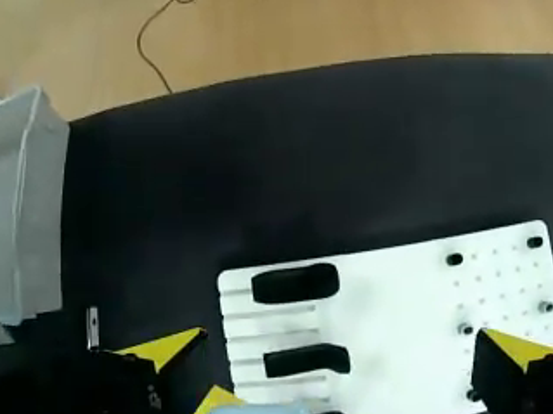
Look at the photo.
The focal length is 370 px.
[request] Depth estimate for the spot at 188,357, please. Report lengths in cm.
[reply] 9.3 cm
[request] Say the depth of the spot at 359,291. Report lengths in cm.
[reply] 28.5 cm
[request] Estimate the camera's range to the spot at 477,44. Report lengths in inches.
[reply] 44.2 in
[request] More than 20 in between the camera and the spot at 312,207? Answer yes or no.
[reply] No
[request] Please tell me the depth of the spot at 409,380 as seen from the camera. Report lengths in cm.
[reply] 25.9 cm
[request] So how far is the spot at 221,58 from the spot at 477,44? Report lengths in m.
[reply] 0.971 m
